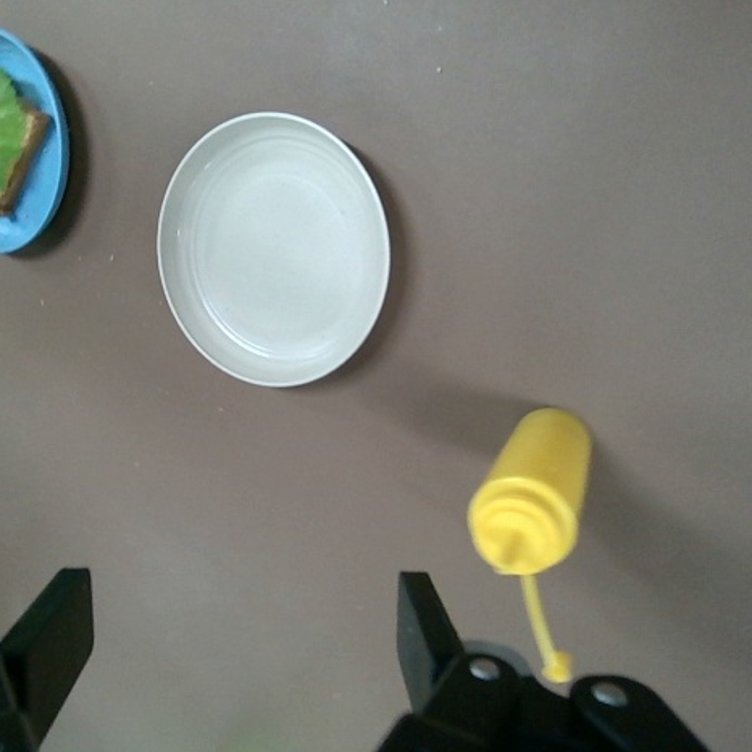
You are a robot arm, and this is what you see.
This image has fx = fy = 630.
Operator: On the screen, to get to the plate at [275, 250], which vertical direction does the yellow squeeze bottle need to take?
(A) up
(B) down
Robot: A
Operator: Determine whether the yellow squeeze bottle must be displaced right or left in the image frame to align with the gripper.
(A) left
(B) right
Robot: A
Operator: Would a person carrying the plate at [275, 250] over to the yellow squeeze bottle have to move it toward the right or the left side of the photo?
(A) right
(B) left
Robot: A
Operator: If the robot picked up the yellow squeeze bottle and set it down at the plate at [275, 250], would the object move farther from the camera or closer to the camera?
(A) closer
(B) farther
Robot: B
